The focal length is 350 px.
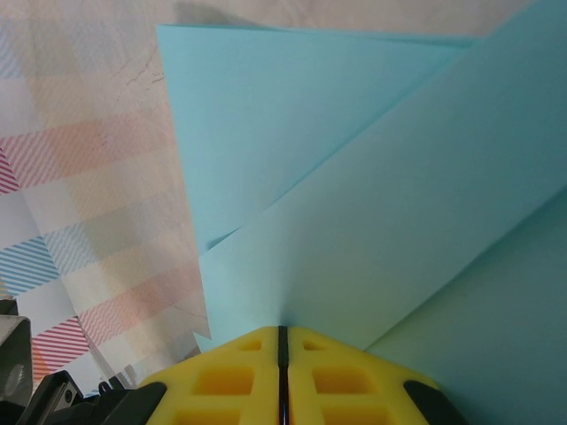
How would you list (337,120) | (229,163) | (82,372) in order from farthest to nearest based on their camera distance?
(82,372) → (229,163) → (337,120)

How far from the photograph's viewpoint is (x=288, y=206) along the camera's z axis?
2.82 inches

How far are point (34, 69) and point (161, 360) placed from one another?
0.193 meters

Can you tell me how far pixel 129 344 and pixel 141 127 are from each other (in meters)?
0.254

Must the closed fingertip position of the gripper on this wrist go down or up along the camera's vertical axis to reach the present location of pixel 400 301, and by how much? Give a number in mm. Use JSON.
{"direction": "up", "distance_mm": 20}

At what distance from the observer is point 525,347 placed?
48 mm

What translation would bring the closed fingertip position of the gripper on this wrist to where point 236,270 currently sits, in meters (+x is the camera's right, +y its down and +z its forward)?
(-0.013, -0.019, 0.006)

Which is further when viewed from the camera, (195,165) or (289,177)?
(195,165)

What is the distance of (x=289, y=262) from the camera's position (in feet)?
0.258

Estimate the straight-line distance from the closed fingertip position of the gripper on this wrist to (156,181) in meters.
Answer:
0.072

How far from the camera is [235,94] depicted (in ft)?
0.237

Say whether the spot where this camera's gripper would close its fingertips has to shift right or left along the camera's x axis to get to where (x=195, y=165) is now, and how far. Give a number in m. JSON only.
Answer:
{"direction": "left", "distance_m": 0.025}

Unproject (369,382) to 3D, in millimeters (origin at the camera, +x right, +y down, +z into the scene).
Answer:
(17, 31, 65)

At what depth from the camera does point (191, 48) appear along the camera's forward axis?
0.253 feet

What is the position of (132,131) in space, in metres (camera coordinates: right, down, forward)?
(-0.052, -0.029, 0.124)

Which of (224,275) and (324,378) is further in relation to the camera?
(224,275)

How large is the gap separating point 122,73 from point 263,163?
0.231 ft

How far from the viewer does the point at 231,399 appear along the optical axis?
5.7 cm

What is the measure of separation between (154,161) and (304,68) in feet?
0.256

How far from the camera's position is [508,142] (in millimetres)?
39

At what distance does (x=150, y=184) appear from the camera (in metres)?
0.129

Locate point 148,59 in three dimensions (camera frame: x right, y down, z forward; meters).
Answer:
(-0.036, -0.043, 0.096)

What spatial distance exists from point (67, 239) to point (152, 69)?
0.318m

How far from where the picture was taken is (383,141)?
0.166 ft

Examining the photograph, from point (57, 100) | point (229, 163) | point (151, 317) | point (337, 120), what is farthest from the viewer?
point (151, 317)

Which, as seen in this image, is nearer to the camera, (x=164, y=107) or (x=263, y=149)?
(x=263, y=149)
